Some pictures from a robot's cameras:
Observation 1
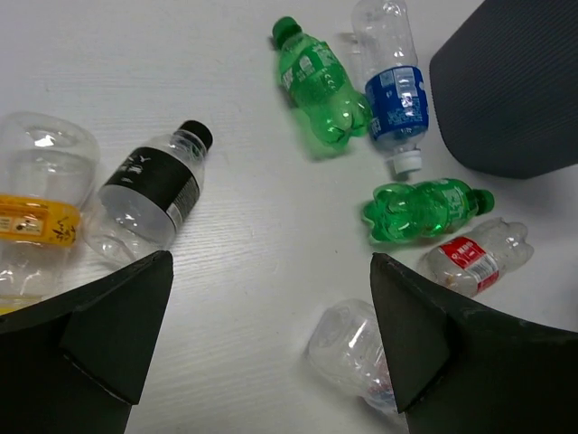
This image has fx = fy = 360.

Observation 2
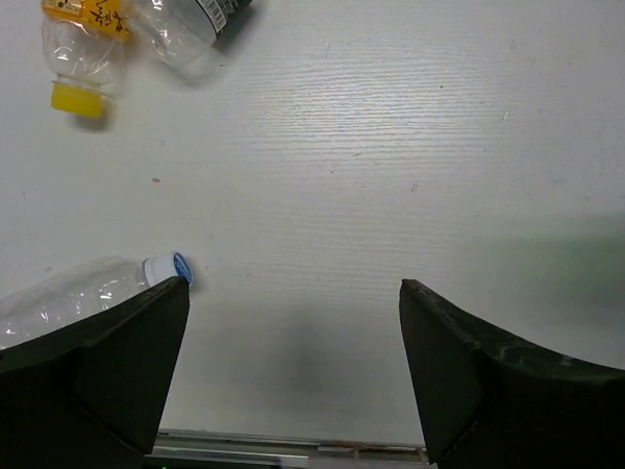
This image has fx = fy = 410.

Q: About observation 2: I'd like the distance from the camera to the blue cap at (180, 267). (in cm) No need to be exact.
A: 29
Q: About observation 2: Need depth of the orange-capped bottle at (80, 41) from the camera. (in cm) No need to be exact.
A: 28
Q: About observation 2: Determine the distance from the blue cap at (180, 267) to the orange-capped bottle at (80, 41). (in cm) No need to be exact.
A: 17
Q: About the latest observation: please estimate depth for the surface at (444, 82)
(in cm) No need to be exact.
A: 30
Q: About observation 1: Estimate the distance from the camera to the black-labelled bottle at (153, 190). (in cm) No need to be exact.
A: 25
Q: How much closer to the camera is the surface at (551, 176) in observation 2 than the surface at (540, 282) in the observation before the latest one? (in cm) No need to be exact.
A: 16
